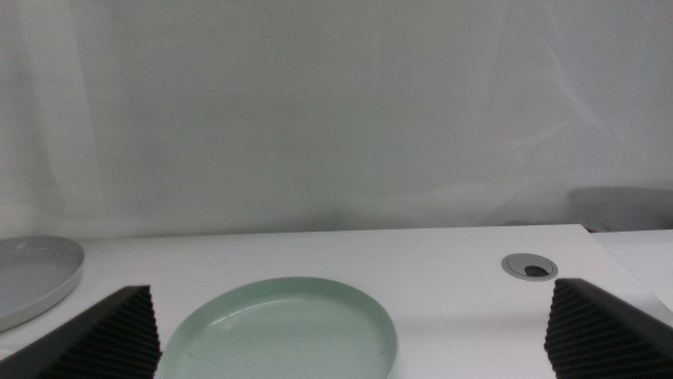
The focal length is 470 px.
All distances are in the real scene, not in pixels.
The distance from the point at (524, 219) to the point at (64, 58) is 599 mm.
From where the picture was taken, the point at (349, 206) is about 620 mm away.
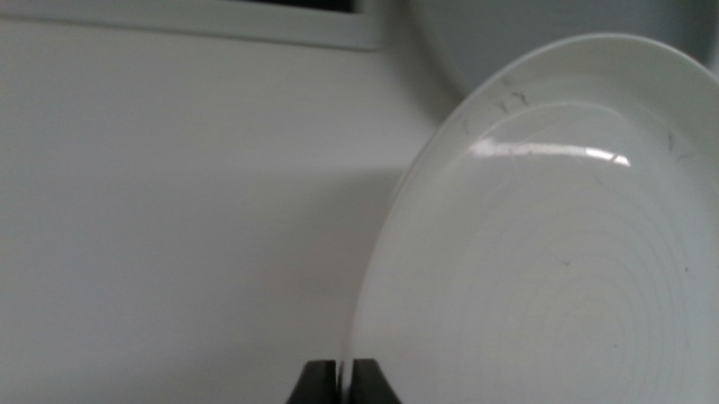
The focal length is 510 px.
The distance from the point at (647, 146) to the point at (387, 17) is 126 mm.
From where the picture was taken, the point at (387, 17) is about 237 mm away.
